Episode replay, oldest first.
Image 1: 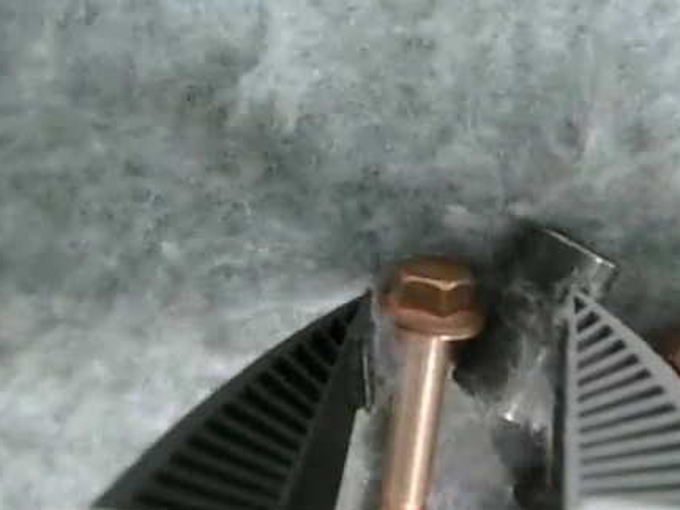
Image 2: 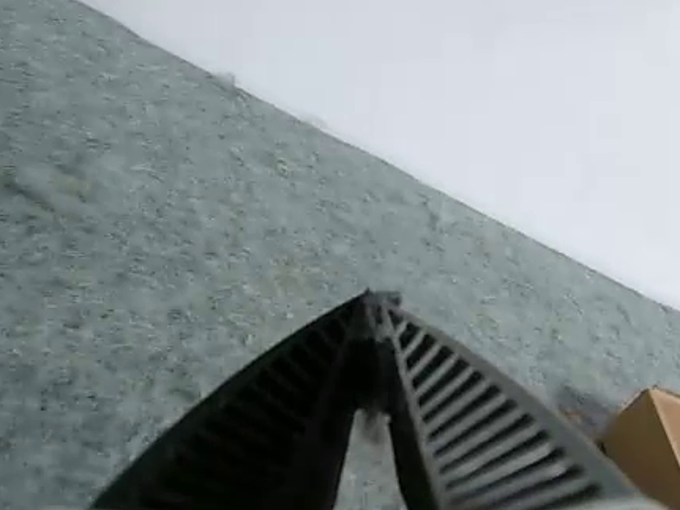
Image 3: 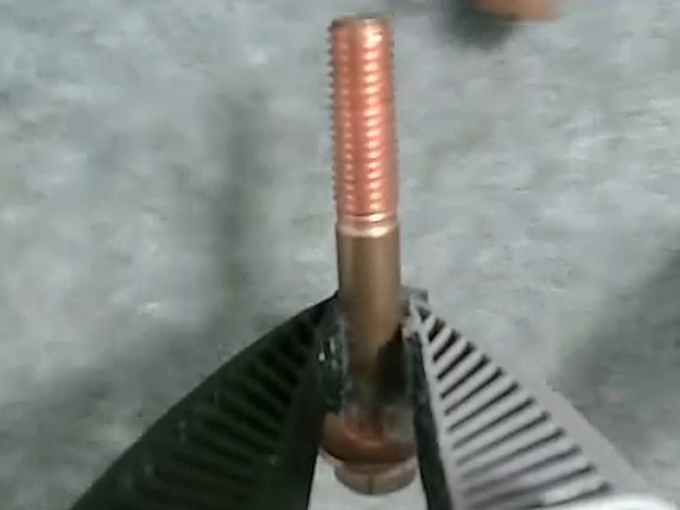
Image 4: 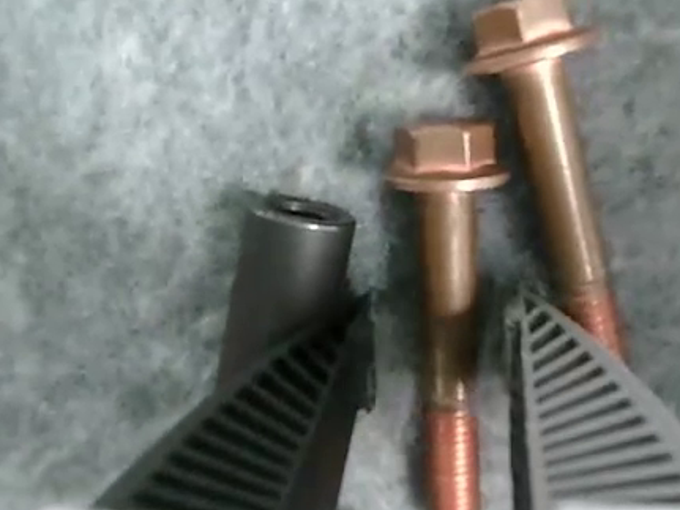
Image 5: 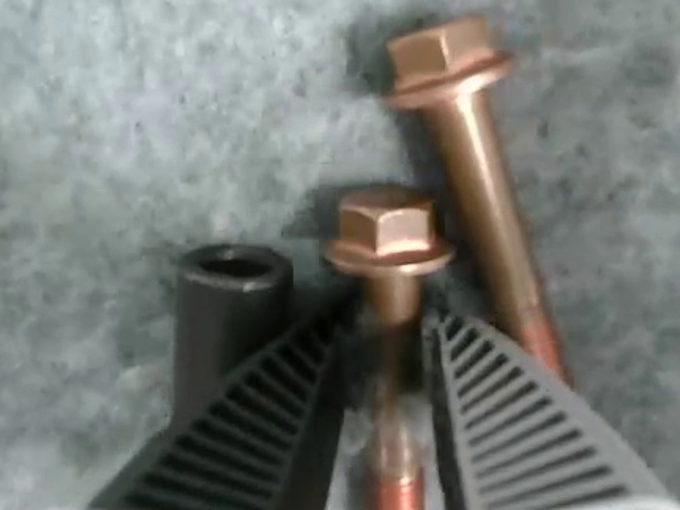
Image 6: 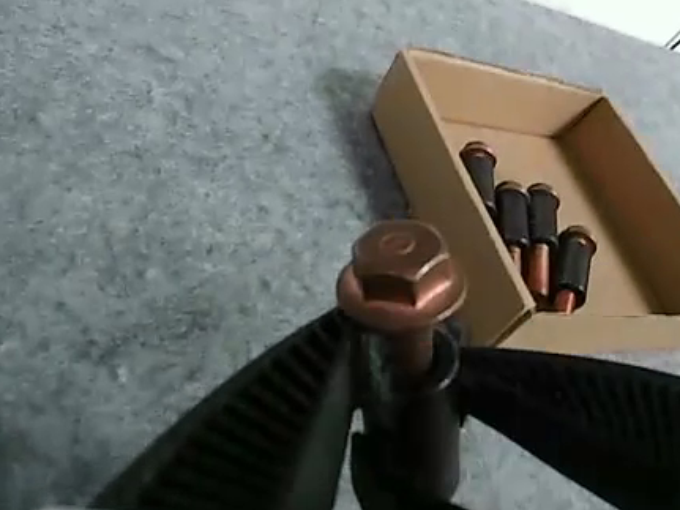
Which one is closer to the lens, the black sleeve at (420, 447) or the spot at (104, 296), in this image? The black sleeve at (420, 447).
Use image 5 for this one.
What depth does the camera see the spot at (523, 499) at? About 8.2 centimetres.
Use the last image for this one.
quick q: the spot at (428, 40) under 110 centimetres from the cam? Yes.
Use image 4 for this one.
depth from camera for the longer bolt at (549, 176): About 10.9 centimetres.
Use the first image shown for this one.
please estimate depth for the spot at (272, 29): About 12.1 centimetres.
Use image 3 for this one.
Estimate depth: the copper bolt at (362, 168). About 11.6 centimetres.
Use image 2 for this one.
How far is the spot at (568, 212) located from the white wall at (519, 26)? About 14.6 centimetres.
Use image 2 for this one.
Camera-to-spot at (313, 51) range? About 44.3 centimetres.
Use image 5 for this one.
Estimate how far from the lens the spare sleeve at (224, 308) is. About 11.0 centimetres.
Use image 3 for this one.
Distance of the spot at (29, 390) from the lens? About 18.0 centimetres.
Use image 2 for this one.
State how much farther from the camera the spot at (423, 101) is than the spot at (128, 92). About 6.5 centimetres.
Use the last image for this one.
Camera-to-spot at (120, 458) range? About 21.7 centimetres.
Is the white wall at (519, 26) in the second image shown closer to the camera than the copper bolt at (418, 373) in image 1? No.
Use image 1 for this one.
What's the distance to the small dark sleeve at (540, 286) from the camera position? About 12.5 centimetres.
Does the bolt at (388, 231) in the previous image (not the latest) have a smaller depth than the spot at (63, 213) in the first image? Yes.
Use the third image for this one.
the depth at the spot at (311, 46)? About 15.6 centimetres.
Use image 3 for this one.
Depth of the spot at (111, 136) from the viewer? About 15.8 centimetres.
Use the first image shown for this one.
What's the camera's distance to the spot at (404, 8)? About 12.0 centimetres.
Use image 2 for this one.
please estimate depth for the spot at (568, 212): About 50.3 centimetres.
